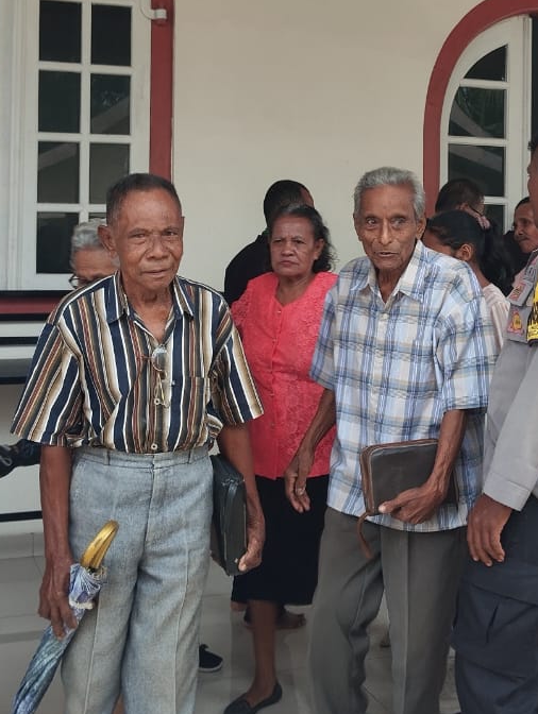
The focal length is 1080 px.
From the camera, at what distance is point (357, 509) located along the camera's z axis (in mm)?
2764

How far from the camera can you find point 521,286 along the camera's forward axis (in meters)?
2.47

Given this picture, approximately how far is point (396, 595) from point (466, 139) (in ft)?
11.9

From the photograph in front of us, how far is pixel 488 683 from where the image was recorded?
2.43 metres

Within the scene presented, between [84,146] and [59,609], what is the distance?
10.2 ft

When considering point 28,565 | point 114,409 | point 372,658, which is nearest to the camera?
point 114,409

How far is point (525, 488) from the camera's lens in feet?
7.50

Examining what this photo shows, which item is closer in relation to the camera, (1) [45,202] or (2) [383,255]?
(2) [383,255]

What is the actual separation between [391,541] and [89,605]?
805mm

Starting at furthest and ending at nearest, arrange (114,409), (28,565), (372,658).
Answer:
(28,565), (372,658), (114,409)

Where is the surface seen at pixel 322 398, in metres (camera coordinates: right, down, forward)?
(0.15, 0.12, 3.04)

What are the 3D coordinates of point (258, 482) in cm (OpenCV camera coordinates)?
(-3, 39, 340)

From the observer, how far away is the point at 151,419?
7.53 feet

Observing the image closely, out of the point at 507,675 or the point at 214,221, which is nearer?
the point at 507,675

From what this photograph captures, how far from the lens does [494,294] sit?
128 inches

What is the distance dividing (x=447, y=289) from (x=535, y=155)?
40cm

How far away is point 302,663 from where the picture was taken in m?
3.78

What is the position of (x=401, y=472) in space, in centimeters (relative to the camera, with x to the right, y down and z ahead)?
(32, 27, 260)

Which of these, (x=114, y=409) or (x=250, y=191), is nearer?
(x=114, y=409)

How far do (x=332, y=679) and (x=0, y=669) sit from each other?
1388mm

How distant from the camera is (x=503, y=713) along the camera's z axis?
241 centimetres

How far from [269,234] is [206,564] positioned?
58.5 inches

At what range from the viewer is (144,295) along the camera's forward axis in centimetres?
232
